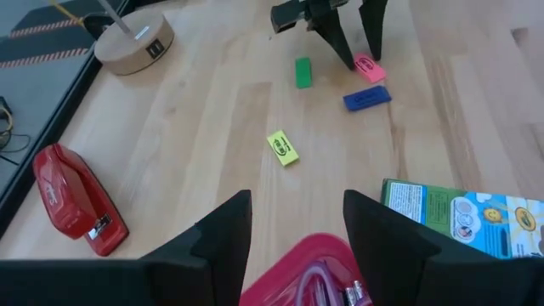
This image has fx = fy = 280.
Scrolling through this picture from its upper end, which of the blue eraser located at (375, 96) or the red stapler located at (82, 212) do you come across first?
the blue eraser
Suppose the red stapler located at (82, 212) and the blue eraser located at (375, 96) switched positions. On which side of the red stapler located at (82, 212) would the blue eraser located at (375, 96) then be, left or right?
left
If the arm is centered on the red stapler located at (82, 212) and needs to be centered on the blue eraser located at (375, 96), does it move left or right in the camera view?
right
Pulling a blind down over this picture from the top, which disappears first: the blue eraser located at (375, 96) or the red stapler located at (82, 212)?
the blue eraser
